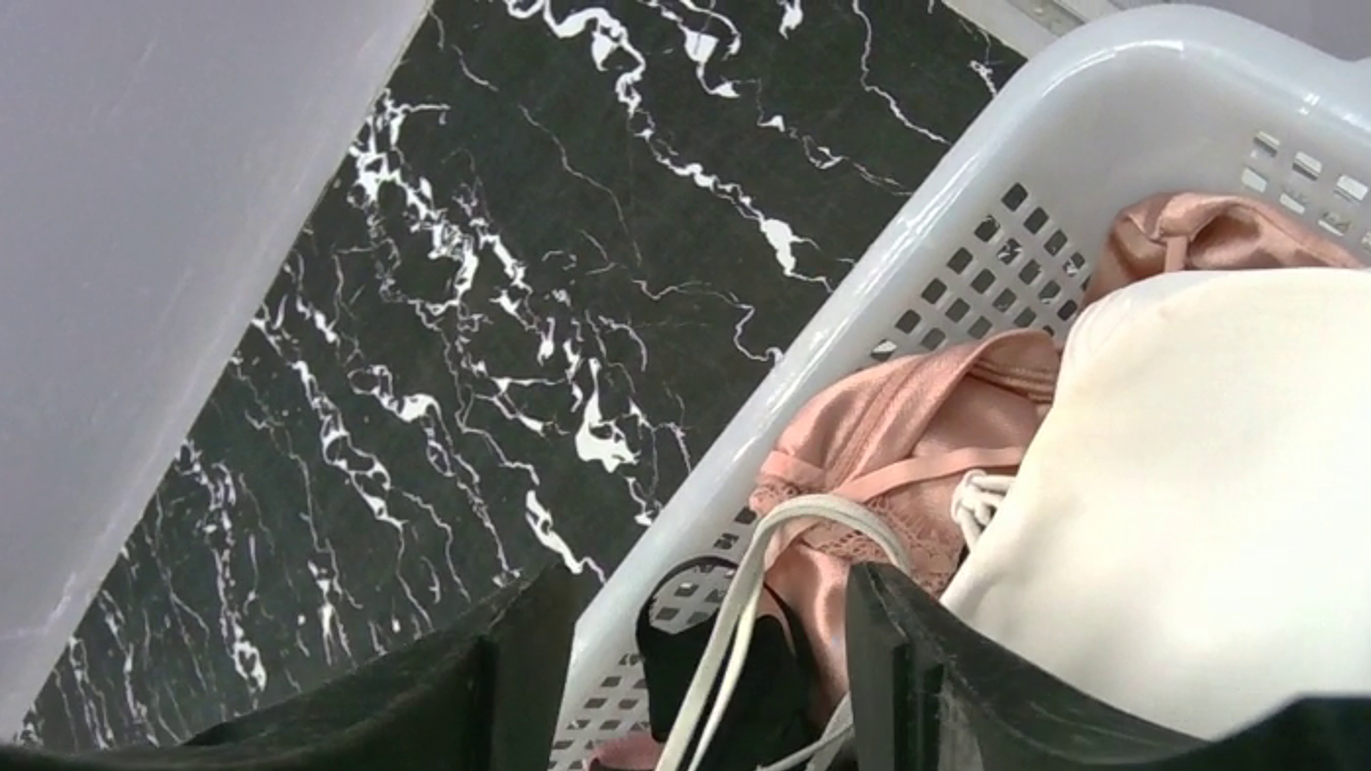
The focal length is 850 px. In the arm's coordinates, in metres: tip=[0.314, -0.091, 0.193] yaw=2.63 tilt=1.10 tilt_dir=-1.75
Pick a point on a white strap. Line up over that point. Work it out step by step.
White strap: at (830, 507)
Spot straight below the gripper: (998, 578)
Gap right in the picture ≈ -0.013 m
Gap up in the picture ≈ 0.018 m
Picture right, in the arm's axes = (cos(yaw), sin(yaw)) = (cos(2.63), sin(2.63)) = (-0.872, 0.490)
Picture up, in the arm's axes = (-sin(yaw), cos(yaw)) = (-0.490, -0.872)
Move = gap right × picture right + gap up × picture up = -0.013 × (-0.872, 0.490) + 0.018 × (-0.490, -0.872) = (0.003, -0.022) m
New position = tip + move = (0.314, -0.091) + (0.003, -0.022) = (0.317, -0.113) m
Length of the move = √(0.003² + (-0.022)²) = 0.022 m
Lined up before the move (within 0.02 m)? 0.022 ≥ 0.02, so no
